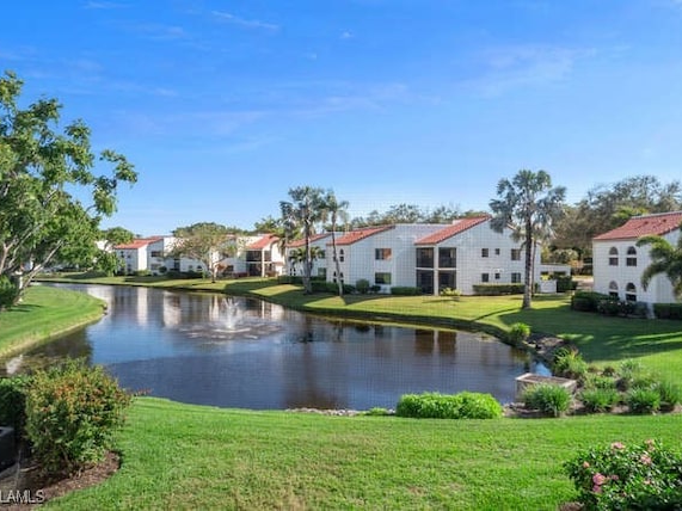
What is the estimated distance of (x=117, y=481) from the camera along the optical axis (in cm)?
597

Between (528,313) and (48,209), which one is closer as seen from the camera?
(48,209)

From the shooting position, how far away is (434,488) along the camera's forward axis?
5616 millimetres

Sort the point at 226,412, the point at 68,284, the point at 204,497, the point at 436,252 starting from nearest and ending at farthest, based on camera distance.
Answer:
1. the point at 204,497
2. the point at 226,412
3. the point at 436,252
4. the point at 68,284

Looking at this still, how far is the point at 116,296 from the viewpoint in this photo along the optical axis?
153 feet

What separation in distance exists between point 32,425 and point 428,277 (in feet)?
117

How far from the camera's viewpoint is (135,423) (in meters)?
8.02

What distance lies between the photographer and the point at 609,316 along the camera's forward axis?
80.6ft

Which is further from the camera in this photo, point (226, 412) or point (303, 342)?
point (303, 342)

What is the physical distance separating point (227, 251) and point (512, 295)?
36752 millimetres

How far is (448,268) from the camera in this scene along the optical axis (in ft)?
126

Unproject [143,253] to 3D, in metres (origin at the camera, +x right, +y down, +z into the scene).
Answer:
(-30.06, -0.26, 76.82)

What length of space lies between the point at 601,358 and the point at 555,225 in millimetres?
15504

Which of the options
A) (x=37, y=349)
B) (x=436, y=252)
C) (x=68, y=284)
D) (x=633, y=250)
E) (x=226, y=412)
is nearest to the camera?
(x=226, y=412)

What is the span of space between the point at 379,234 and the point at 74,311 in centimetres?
2309

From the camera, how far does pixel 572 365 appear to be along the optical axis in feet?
48.2

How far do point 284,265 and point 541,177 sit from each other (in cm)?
4024

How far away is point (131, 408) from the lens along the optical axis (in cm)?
906

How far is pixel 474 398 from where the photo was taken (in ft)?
32.5

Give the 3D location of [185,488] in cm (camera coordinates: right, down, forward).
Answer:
(-177, 266, 573)

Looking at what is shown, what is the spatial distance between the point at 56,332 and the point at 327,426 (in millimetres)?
22743

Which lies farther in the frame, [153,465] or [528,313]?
[528,313]

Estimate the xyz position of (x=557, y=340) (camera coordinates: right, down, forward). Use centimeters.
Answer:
(879, 347, 2032)
